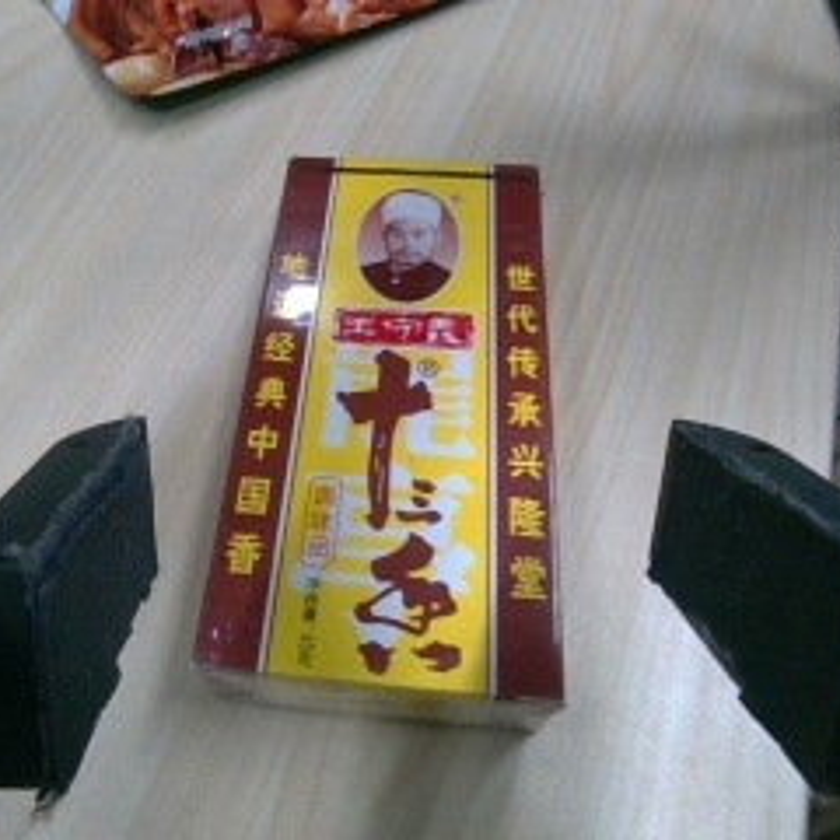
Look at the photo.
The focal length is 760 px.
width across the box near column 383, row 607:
57 mm
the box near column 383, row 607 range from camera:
123 mm
